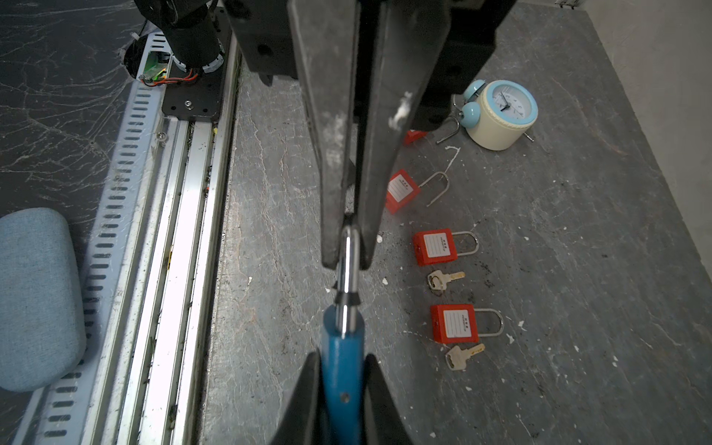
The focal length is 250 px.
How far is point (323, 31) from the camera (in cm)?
7.6
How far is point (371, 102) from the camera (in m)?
0.08
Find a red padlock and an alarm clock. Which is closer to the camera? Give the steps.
Red padlock: at (434, 243), depth: about 31.2 cm
Alarm clock: at (500, 110), depth: about 36.1 cm
Comparison: 31.2 < 36.1
Closer: red padlock
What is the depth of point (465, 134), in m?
0.40
